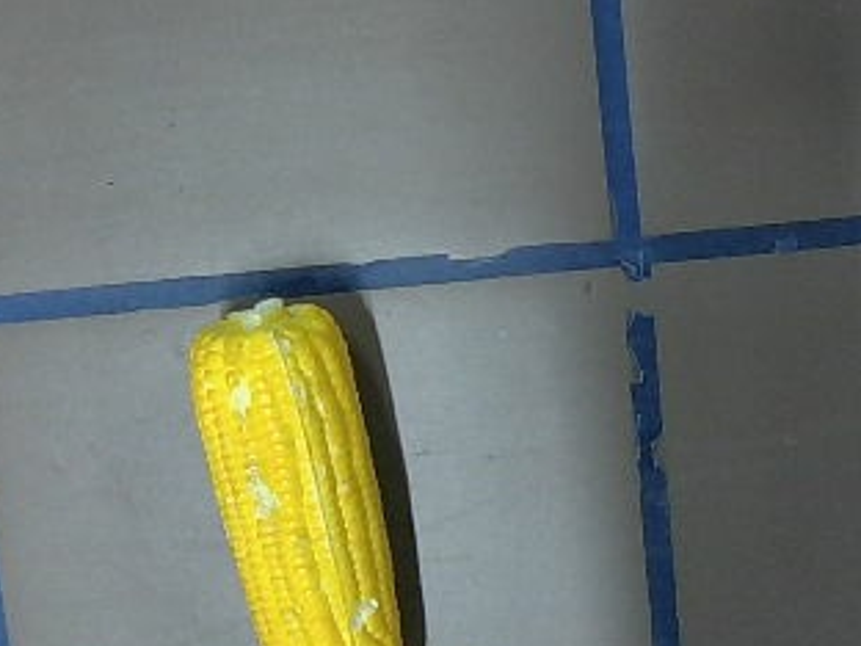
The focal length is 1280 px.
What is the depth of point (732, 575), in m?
0.459
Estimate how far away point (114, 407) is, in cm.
44.9
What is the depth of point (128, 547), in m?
0.457
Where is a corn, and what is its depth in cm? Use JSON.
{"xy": [274, 401], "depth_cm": 39.9}
